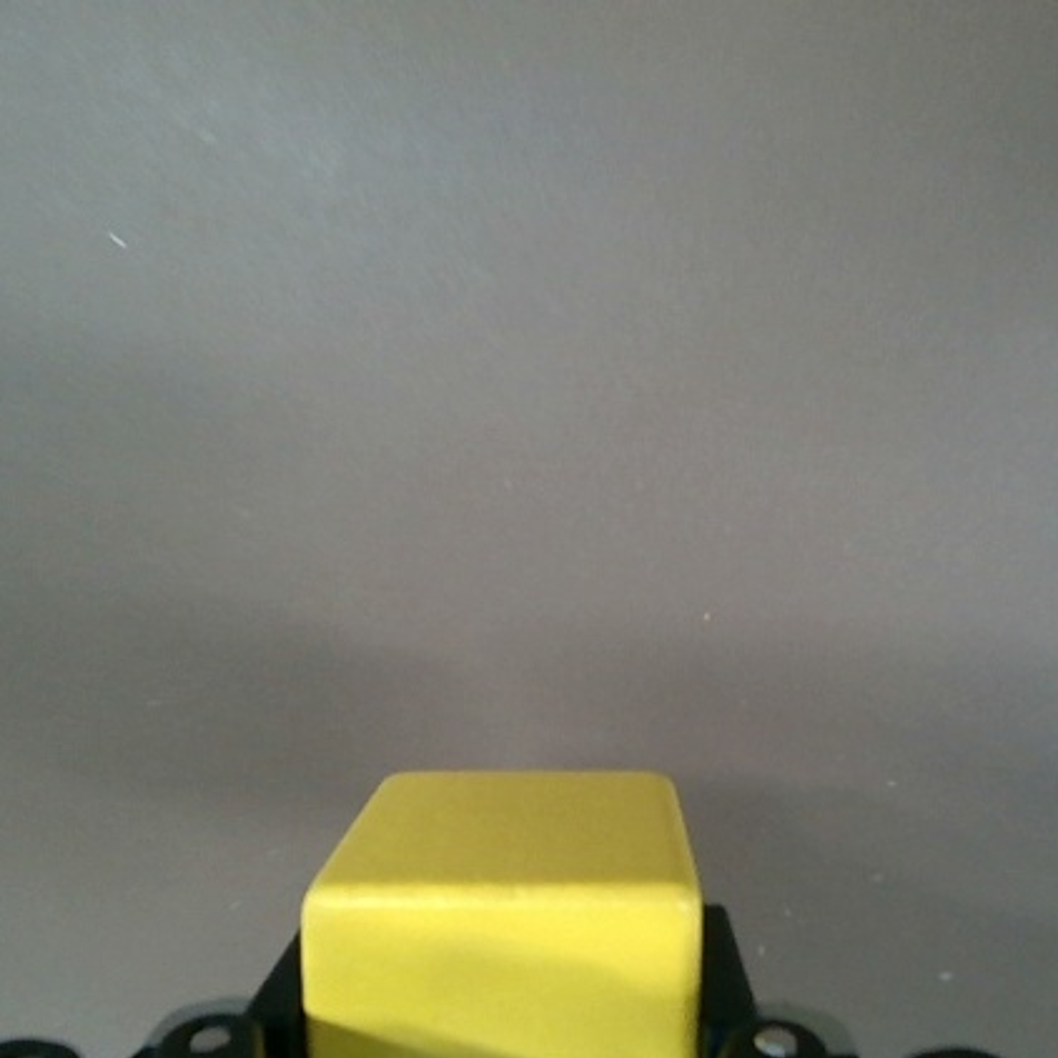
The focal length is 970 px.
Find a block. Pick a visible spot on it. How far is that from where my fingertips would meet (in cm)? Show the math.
Where the fingertips would meet: pixel (526, 958), depth ≈ 16.4 cm
Block: pixel (502, 921), depth ≈ 12.2 cm
Forward = object depth - fingertip depth = 12.2 - 16.4 = -4.2 cm
Right of the fingertips ≈ 0.0 cm
Down from the fingertips ≈ -2.0 cm
Distance = √(forward² + right² + down²) = √((-4.2)² + 0.0² + (-2.0)²) = 4.7 cm
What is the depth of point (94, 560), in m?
0.257
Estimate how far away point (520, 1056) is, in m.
0.124
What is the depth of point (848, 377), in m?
0.237
